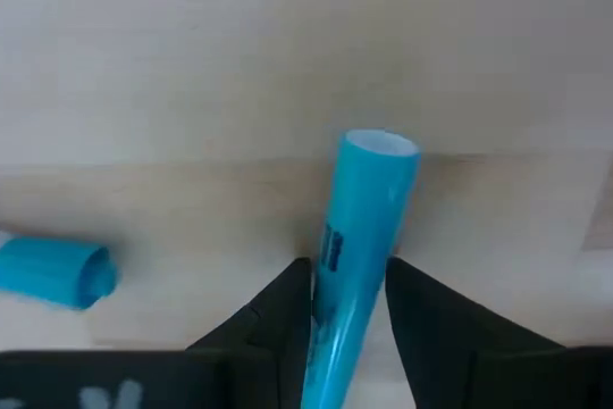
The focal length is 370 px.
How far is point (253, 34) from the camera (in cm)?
7.8
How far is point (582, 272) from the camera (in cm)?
10.4
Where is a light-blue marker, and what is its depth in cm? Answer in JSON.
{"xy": [378, 158], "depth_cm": 7.6}
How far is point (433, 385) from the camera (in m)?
0.074
